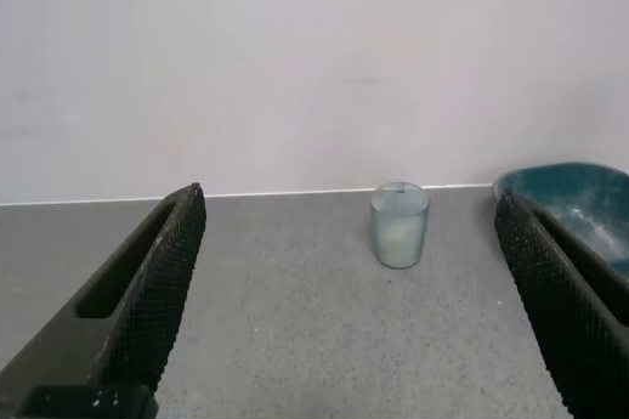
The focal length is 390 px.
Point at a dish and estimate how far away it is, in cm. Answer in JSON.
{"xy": [596, 214], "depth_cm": 60.7}
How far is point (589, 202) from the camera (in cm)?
61.1
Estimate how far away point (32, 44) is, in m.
0.670
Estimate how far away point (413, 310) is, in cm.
53.6
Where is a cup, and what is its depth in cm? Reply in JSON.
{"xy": [400, 224], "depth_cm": 53.6}
